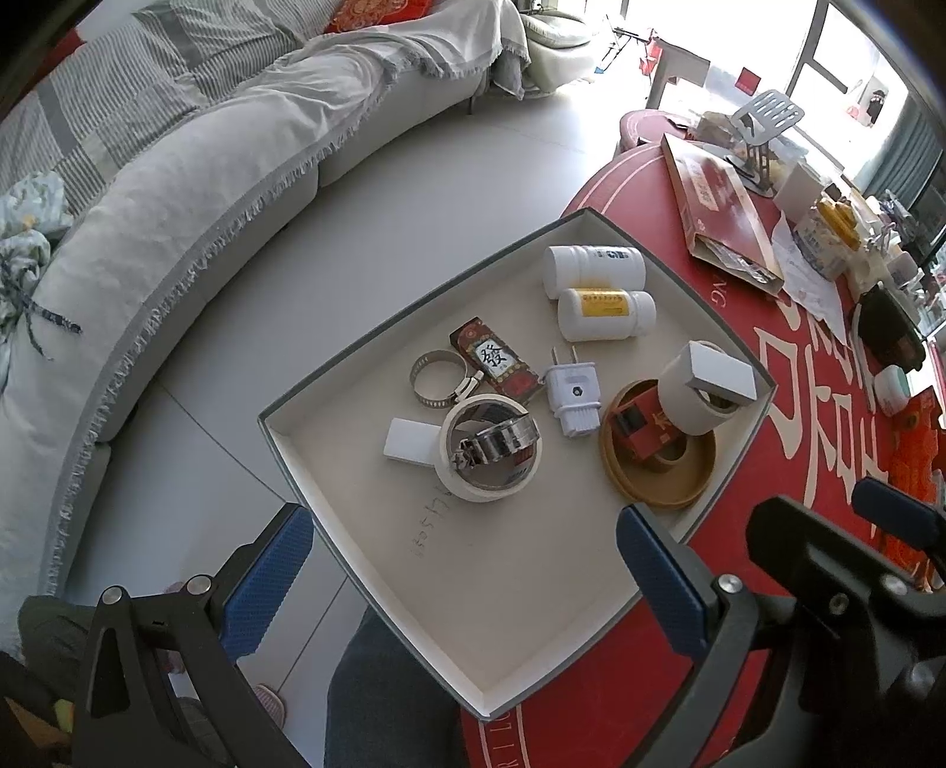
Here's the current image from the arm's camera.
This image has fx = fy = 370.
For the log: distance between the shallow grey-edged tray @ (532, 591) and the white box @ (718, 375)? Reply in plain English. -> Close to 15.0 cm.
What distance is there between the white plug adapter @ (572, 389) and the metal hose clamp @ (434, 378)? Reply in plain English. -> Roughly 8.3 cm.
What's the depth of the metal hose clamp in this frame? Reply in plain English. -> 22.4 cm, roughly.
